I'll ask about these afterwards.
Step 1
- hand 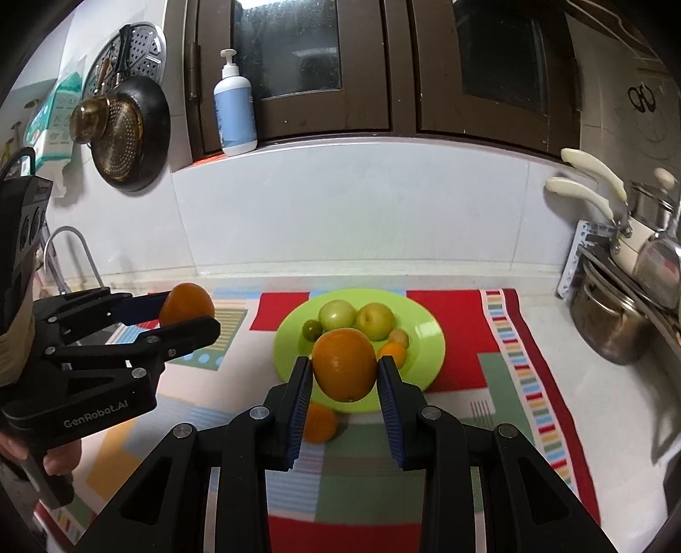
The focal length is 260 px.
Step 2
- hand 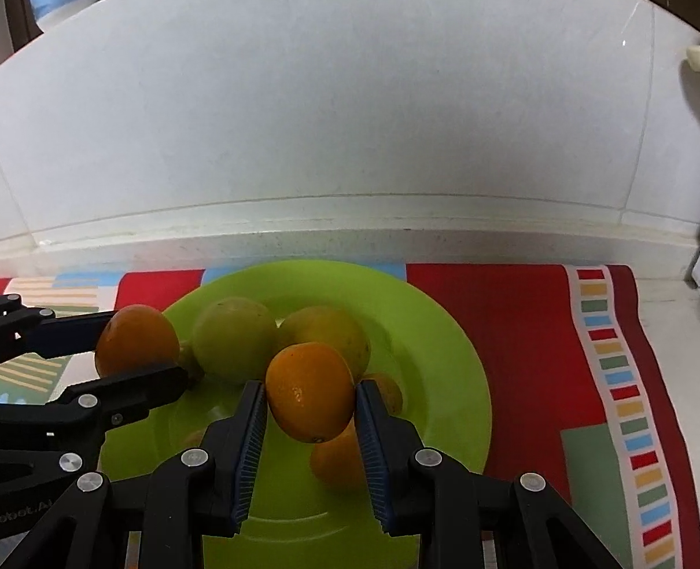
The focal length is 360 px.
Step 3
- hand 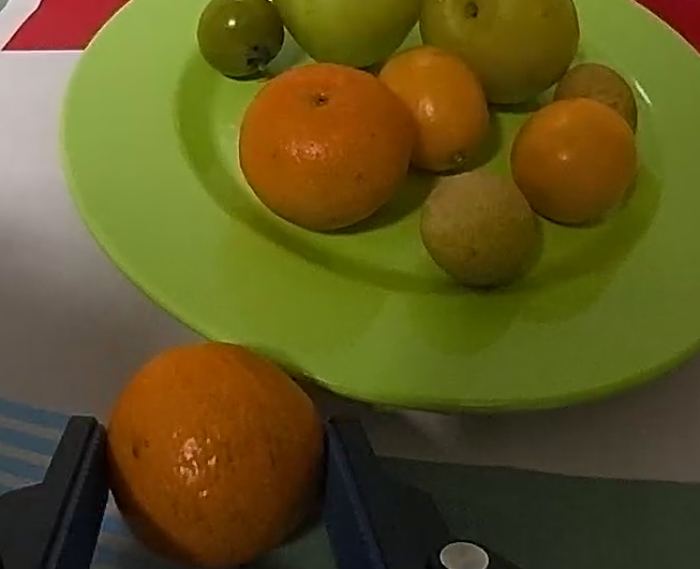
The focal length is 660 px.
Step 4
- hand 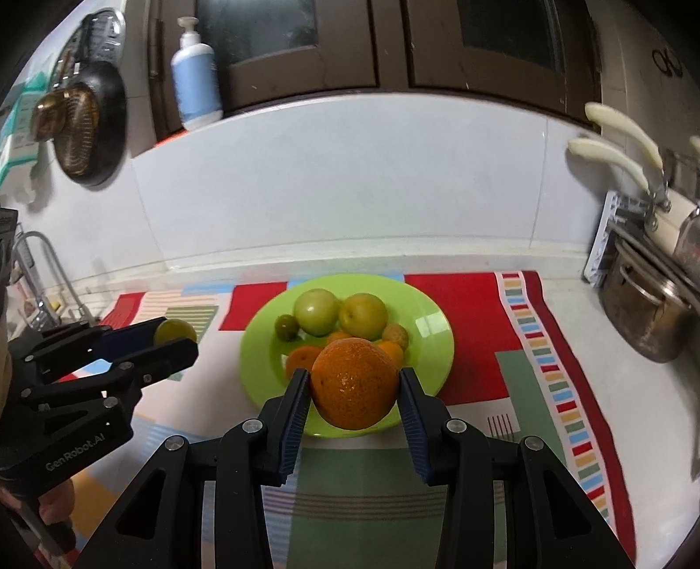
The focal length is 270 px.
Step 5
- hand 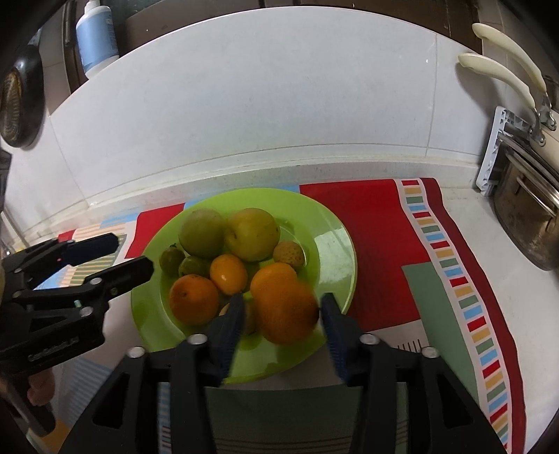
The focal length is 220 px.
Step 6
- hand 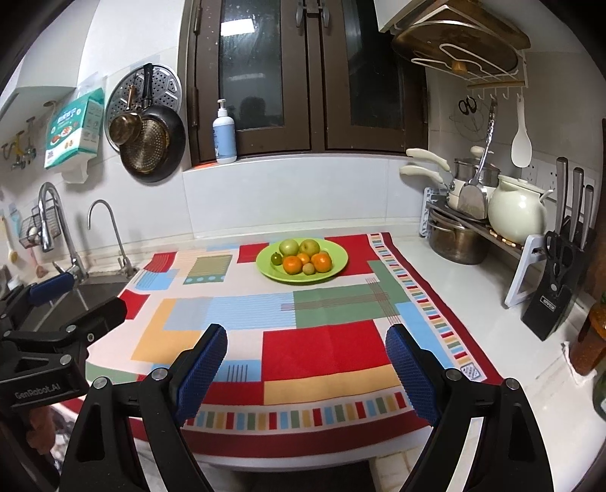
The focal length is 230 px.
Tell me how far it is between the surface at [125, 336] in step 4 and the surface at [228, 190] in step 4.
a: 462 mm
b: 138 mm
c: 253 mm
c
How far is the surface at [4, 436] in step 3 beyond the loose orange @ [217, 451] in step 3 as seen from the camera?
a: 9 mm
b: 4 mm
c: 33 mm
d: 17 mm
c
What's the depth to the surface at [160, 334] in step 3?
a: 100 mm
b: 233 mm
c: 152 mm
c
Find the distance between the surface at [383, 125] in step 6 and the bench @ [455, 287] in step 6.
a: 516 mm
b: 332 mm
a
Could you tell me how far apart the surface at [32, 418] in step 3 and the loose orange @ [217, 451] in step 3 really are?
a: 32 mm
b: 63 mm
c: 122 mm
b
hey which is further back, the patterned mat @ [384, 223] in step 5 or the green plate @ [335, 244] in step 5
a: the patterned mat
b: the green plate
a
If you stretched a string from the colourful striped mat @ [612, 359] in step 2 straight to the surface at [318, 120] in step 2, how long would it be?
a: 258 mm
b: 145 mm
a
